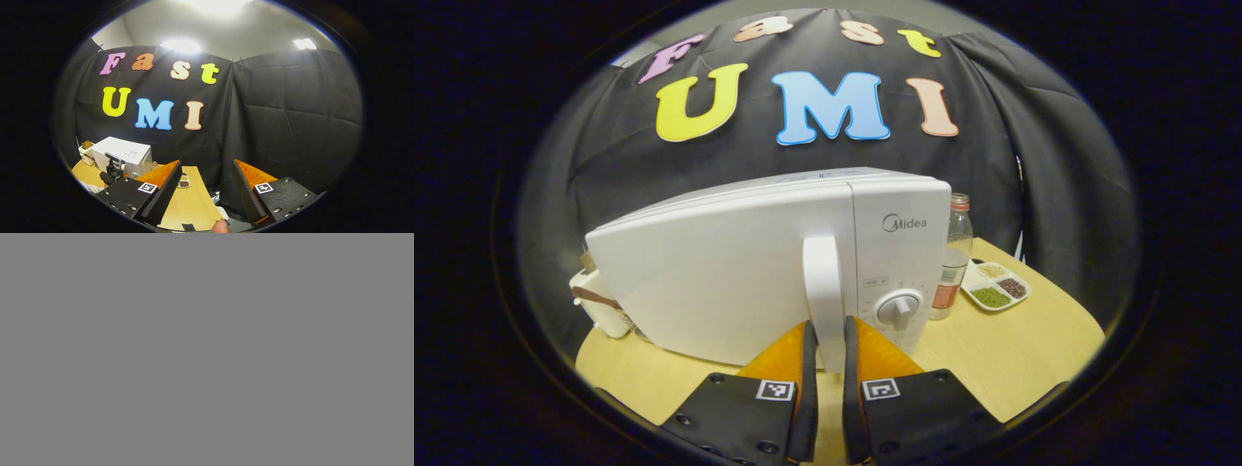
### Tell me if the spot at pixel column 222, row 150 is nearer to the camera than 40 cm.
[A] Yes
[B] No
B

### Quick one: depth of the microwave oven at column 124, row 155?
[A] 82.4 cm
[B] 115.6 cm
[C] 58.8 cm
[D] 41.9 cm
D

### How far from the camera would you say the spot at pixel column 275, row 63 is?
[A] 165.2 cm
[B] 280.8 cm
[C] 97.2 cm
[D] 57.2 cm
D

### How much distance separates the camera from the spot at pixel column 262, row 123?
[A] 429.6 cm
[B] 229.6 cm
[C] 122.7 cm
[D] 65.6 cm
D

